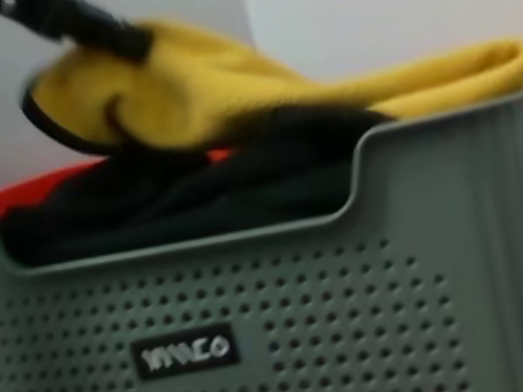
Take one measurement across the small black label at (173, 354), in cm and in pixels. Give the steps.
True size ~ 5.4 cm
Edge pixels: (134, 362), (234, 342)
Apparent size = sqrt((234 - 134)**2 + (362 - 342)**2) = 102 px
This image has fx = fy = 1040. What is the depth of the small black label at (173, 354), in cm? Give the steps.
Distance from the camera = focal length * true size / apparent size = 1040 * 5.4 / 102 = 55.1 cm
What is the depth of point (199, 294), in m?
0.512
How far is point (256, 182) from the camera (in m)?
0.521
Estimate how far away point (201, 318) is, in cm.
51.4
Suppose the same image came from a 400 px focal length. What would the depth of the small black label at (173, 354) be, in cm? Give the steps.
Distance from the camera = focal length * true size / apparent size = 400 * 5.4 / 102 = 21.2 cm
